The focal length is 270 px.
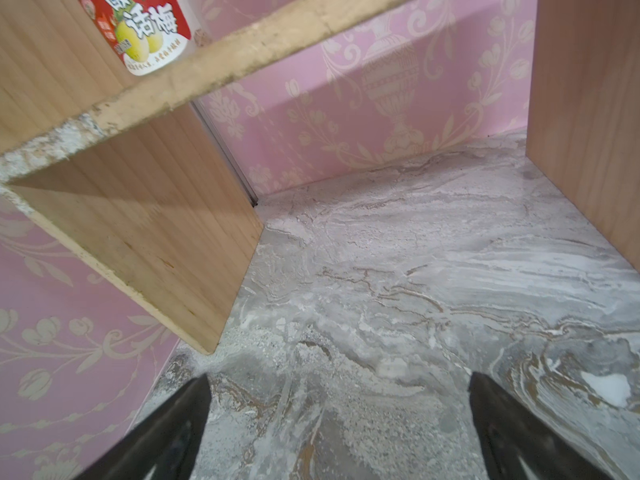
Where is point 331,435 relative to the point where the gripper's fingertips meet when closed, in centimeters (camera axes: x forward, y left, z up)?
(10.0, -0.3, -8.1)

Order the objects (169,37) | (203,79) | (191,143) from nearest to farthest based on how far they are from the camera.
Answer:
1. (203,79)
2. (169,37)
3. (191,143)

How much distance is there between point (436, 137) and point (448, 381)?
34.9 cm

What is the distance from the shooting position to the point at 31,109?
0.192 metres

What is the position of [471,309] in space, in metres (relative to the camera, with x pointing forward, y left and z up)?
(0.214, -0.125, -0.053)

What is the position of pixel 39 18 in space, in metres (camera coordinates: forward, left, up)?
(0.206, 0.200, 0.149)

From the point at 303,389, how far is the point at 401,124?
0.369 metres

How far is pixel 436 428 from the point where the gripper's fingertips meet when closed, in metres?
0.122

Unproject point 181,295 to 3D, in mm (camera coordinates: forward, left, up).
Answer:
(273, 134, -50)

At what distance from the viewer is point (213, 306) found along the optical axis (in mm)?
307

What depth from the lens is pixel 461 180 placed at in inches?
12.86

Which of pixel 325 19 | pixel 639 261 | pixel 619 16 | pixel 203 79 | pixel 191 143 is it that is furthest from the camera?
pixel 191 143

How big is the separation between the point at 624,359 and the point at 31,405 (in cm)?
46.8

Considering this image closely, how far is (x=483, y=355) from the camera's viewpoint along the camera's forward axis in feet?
0.614

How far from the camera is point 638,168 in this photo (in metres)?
0.155

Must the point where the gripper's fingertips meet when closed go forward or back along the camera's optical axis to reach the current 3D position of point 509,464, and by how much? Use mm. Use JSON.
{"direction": "back", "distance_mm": 19}

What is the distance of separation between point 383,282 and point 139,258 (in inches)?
8.70

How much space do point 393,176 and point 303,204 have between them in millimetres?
148

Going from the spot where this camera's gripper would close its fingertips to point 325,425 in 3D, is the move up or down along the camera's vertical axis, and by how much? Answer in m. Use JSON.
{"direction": "down", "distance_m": 0.078}

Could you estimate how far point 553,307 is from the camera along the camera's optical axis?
0.188 metres

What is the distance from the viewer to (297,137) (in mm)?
465

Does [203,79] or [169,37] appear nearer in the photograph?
[203,79]

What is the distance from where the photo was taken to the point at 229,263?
1.130ft

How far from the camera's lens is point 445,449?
0.533ft

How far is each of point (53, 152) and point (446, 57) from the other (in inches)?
16.15

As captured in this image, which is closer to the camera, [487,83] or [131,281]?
[131,281]
